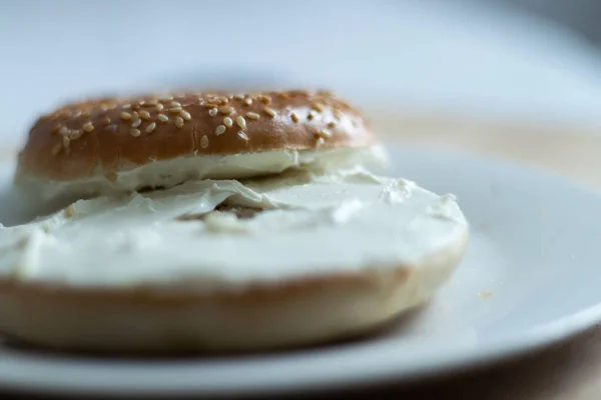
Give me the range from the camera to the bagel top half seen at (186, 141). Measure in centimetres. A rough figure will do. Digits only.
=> 30
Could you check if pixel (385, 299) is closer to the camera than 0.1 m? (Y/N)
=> N
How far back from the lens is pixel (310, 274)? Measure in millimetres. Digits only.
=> 242
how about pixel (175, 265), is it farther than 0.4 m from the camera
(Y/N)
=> N
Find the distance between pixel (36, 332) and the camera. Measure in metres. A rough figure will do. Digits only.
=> 0.25
